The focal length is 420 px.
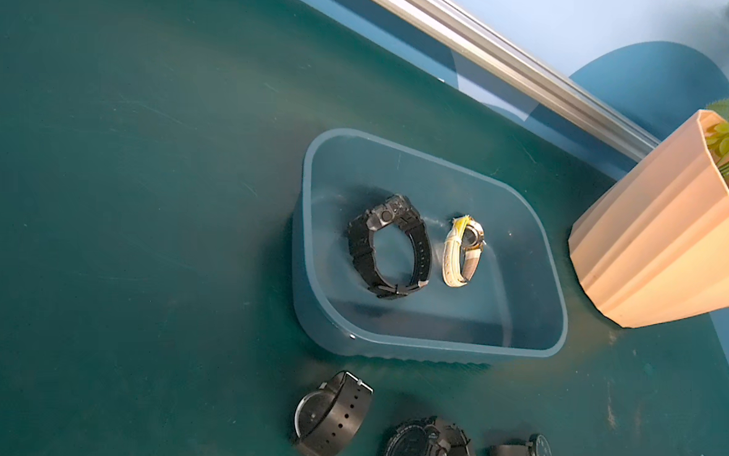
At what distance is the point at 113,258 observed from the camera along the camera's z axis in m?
0.271

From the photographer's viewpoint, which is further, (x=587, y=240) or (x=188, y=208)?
(x=587, y=240)

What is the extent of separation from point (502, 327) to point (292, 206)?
21.9 centimetres

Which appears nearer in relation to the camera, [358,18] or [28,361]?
[28,361]

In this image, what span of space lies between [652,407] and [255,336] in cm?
45.4

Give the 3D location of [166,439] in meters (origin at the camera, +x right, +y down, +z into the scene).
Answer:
(-0.110, 0.112, 0.238)

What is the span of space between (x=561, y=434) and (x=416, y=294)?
0.628 feet

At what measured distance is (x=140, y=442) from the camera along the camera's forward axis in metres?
0.233

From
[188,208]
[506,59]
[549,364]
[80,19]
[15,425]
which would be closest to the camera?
[15,425]

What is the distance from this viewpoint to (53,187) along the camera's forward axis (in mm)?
276

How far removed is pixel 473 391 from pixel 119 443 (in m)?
0.252

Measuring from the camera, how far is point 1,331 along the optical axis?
0.763ft

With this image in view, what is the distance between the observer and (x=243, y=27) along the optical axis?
1.338ft

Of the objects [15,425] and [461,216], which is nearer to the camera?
[15,425]

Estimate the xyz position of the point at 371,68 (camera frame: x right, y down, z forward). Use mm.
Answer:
(12, -160, 469)

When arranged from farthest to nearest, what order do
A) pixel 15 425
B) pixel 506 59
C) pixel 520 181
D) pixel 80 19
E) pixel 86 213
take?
1. pixel 520 181
2. pixel 506 59
3. pixel 80 19
4. pixel 86 213
5. pixel 15 425

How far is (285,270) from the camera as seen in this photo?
1.037 feet

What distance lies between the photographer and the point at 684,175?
0.364 m

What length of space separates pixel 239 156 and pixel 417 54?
0.266m

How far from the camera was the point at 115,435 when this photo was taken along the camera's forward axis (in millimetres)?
230

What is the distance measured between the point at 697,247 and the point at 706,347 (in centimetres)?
30.4

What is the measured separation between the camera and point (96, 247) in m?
0.270

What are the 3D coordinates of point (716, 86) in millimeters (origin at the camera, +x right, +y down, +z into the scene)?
(471, -176, 518)
